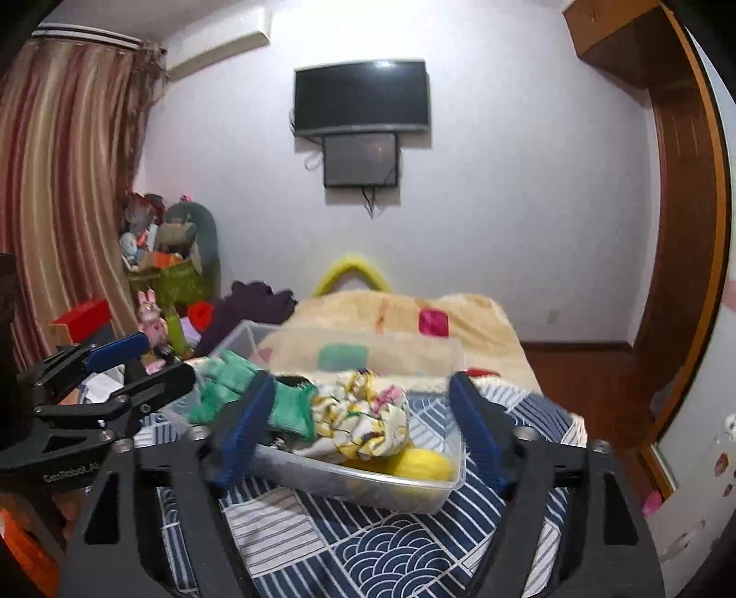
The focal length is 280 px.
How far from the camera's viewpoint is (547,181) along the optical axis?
1250mm

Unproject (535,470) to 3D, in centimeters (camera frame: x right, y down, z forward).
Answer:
(4.7, 4.4, 5.6)

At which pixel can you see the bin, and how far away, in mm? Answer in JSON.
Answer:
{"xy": [414, 496], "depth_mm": 165}

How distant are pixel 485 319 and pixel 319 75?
149.1 cm

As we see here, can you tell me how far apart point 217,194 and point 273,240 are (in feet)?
1.695

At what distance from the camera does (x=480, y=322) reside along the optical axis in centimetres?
76.9

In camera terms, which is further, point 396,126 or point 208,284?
point 208,284

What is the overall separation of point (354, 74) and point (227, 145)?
0.889m

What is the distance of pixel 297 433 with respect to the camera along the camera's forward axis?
0.663ft

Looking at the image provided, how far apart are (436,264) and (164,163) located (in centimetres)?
203.5

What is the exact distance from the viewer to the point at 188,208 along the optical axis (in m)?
1.534

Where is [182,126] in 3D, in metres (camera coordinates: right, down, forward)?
(-1.253, -1.266, 1.415)

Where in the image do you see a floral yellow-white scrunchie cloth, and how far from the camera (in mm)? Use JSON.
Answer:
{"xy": [363, 421], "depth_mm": 184}

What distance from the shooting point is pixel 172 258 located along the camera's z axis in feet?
4.649

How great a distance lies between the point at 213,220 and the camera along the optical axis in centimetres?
158.7

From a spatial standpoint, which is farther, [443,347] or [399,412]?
[443,347]

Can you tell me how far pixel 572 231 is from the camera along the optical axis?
4.331 ft

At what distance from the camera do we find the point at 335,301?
0.845 m

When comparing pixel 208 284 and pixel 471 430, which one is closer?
pixel 471 430
